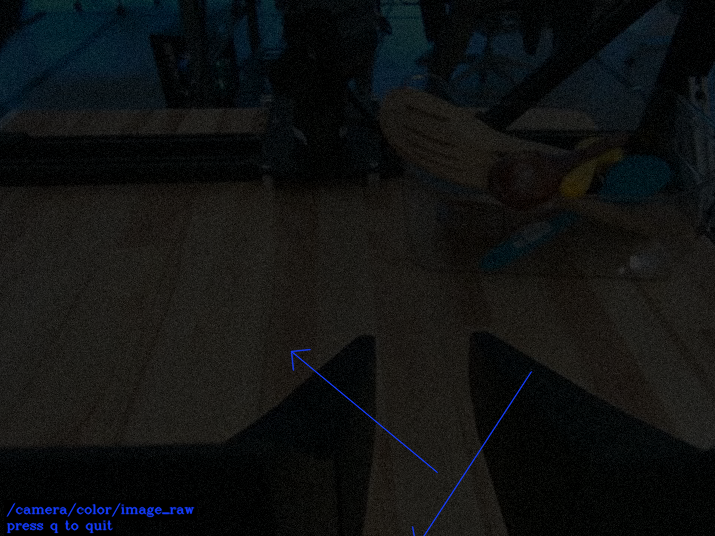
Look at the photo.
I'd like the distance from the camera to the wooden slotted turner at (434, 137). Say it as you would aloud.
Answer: Thirty-two centimetres
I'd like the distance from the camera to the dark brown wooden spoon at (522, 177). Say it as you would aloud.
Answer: Thirty-one centimetres
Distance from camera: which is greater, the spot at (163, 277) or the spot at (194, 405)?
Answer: The spot at (163, 277)
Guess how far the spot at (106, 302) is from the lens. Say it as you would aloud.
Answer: Thirty-seven centimetres
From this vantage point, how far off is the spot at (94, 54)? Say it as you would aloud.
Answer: Three hundred thirty-three centimetres
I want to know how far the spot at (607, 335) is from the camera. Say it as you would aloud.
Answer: Thirty-four centimetres
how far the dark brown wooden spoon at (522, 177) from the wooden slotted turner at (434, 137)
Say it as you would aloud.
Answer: Six centimetres
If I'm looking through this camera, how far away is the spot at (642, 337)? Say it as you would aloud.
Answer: Thirty-four centimetres
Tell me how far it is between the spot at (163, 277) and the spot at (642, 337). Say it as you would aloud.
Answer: Thirty-seven centimetres
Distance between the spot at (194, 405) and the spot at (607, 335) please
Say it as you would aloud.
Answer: Twenty-nine centimetres
